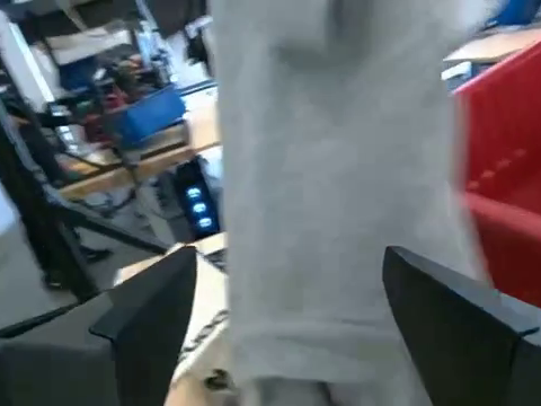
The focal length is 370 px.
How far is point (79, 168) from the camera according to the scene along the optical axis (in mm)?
2433

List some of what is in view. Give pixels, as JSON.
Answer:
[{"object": "hanging grey cloth", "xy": [335, 169]}]

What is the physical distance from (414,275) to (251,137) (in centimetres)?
8.4

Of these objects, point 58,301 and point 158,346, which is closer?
point 158,346

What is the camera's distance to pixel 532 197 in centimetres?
56.3

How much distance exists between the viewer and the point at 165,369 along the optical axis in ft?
0.266

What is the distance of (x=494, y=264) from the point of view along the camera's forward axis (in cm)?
35.9

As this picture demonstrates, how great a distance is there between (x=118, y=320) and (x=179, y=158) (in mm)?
2252

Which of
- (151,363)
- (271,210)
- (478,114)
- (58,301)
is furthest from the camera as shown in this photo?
(58,301)

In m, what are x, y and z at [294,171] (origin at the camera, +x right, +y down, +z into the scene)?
(0.009, -0.012, 0.143)

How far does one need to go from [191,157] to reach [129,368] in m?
2.229

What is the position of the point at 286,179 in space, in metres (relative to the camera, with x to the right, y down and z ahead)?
(0.006, -0.009, 0.144)

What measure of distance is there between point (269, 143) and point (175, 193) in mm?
2642

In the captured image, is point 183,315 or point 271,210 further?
point 271,210

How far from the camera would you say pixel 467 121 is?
522 mm

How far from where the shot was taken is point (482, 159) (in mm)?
549

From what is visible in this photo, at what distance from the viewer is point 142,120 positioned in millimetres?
2328

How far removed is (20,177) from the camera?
0.558m
